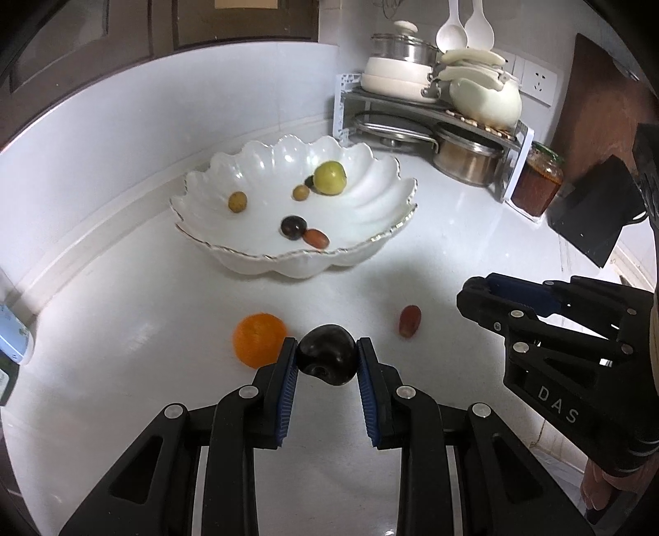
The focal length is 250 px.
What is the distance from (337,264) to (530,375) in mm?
179

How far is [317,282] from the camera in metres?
0.255

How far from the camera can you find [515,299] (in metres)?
0.125

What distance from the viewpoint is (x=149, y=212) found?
323mm

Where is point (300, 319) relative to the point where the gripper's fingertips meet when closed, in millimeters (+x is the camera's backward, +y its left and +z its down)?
(-95, 24, 1)

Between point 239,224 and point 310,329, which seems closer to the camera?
point 310,329

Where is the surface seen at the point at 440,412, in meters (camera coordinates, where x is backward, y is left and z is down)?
(-0.068, -0.037, 0.043)

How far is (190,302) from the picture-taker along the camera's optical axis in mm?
232

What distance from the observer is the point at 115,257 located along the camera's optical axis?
27.1cm

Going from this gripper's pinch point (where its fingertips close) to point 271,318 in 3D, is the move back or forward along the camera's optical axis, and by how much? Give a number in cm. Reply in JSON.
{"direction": "forward", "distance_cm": 6.0}

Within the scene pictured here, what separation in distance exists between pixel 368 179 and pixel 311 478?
13.89 inches

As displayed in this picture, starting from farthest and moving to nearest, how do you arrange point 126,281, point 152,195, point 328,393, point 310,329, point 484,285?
1. point 152,195
2. point 126,281
3. point 310,329
4. point 328,393
5. point 484,285

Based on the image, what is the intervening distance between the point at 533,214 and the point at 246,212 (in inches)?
20.85

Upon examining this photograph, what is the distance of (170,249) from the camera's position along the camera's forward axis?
282mm

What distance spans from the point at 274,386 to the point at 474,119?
537 mm

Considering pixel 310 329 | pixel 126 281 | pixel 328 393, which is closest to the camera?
pixel 328 393

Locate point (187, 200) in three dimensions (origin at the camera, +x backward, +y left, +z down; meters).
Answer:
(-0.253, 0.163, -0.092)

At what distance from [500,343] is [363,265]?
0.561 feet

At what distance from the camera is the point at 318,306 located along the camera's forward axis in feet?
0.772

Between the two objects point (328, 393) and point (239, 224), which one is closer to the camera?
point (328, 393)

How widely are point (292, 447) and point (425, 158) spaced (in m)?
0.585

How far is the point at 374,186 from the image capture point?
1.081 feet

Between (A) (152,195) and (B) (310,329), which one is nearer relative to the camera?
(B) (310,329)

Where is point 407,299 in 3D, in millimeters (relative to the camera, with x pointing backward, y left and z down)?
(-243, -81, 20)

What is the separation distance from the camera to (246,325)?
18.2 cm

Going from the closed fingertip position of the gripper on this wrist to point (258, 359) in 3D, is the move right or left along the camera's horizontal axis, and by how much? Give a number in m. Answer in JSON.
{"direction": "left", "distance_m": 0.050}

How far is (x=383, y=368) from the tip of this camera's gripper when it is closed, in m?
0.045
